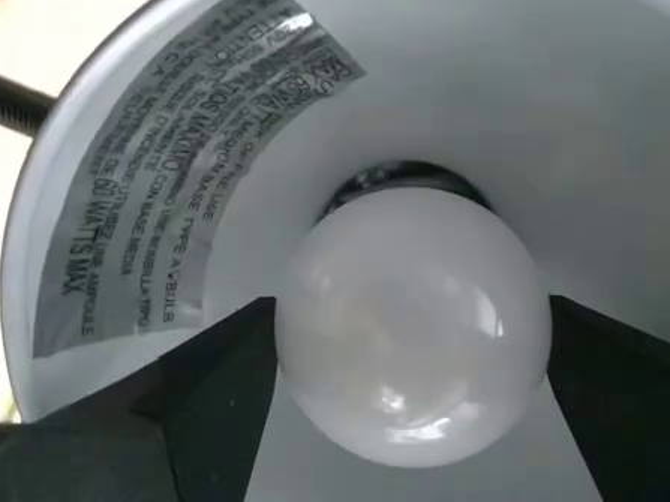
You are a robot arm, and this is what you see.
Input: Turn the photo upside down with a half-turn. Is the lamp shade then to the right or left of the lightbulb?
Output: Right
Input: If the robot turns its camera a little to the left, does the lamp shade move toward the middle of the view?
Output: Yes
